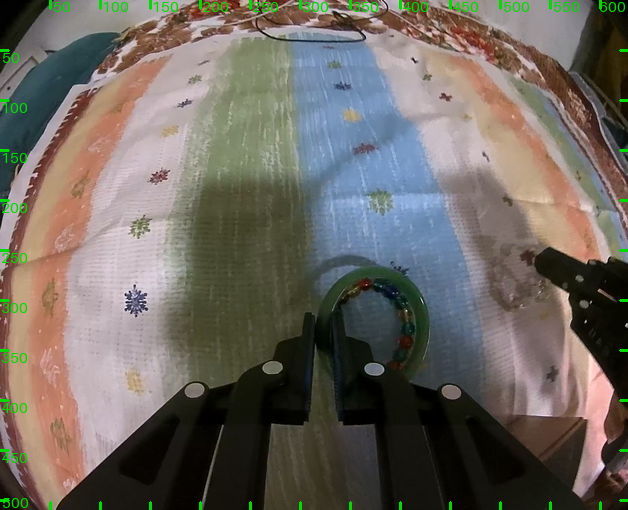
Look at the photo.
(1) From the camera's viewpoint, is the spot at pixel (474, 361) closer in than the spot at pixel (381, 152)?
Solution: Yep.
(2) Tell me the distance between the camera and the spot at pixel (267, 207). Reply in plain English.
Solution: Maybe 17.9 cm.
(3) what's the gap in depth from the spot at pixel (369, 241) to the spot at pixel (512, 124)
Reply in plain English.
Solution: It's 8.7 cm deeper.
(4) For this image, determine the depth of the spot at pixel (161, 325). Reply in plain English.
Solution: Approximately 13.9 cm.
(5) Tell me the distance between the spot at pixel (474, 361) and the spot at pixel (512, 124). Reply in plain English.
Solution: I get 36.5 cm.
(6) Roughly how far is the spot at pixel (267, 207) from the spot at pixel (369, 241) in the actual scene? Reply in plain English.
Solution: Estimated: 7.7 cm.
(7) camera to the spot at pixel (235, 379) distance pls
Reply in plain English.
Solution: Estimated at 13.1 cm.
